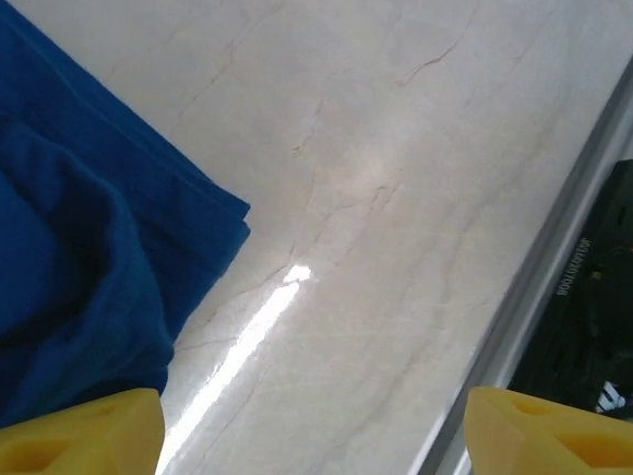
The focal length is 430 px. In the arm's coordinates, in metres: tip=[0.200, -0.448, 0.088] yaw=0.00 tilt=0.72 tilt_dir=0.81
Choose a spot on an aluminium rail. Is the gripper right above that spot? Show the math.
Aluminium rail: pixel (557, 271)
Spot straight below the gripper: (212, 357)
Offset right in the image ≈ 0.213 m
Offset up in the image ≈ 0.028 m
Image right, in the arm's axes = (cos(yaw), sin(yaw)) = (cos(0.00), sin(0.00)) = (1.000, 0.000)
Image up, in the arm's axes = (-sin(yaw), cos(yaw)) = (0.000, 1.000)
Move = offset right × image right + offset up × image up = 0.213 × (1.000, 0.000) + 0.028 × (0.000, 1.000) = (0.213, 0.028) m
Target = tip + move = (0.200, -0.448) + (0.213, 0.028) = (0.413, -0.420) m
Length of the move = √(0.213² + 0.028²) = 0.215 m
Lined up (within 0.02 m)? 0.215 ≥ 0.02, so no
